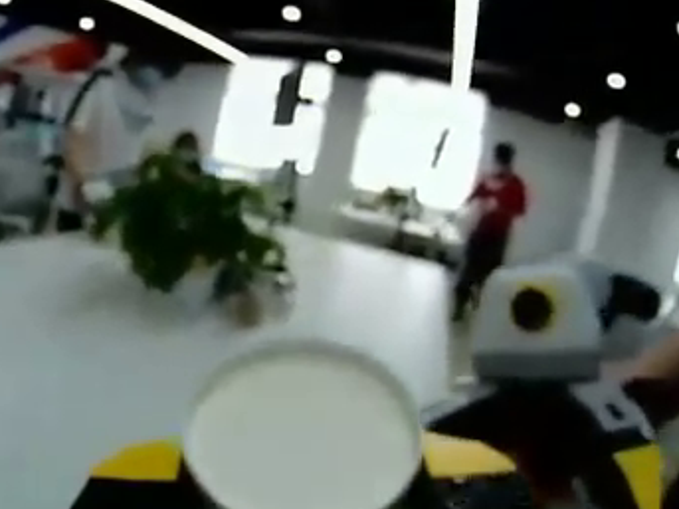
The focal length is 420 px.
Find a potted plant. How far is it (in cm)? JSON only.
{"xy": [183, 220], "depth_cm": 74.2}
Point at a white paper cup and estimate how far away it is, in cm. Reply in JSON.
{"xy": [301, 436], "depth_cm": 9.1}
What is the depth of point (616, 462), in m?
0.117
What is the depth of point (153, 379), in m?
0.595
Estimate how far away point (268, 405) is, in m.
0.098
